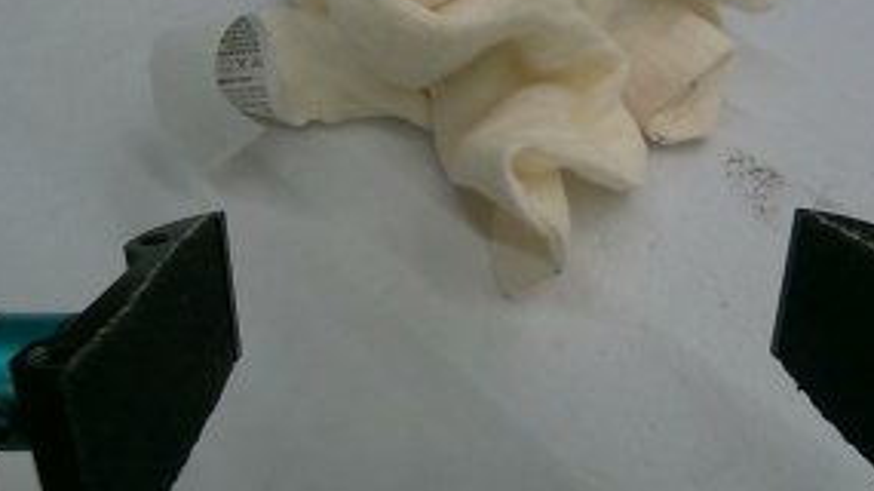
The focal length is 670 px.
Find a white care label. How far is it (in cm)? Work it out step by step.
Location: (243, 59)
Edge pixels: (216, 67), (274, 67)
Size in the image = 274 − 216 = 58 px
Real size ≈ 1.7 cm
Distance from the camera = focal length × real size / size in the image = 670 × 1.7 / 58 = 19.6 cm
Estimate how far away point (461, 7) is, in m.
0.15
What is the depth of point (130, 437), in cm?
7.2
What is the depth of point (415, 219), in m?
0.18
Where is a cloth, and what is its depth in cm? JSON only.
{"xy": [504, 23], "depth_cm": 15.6}
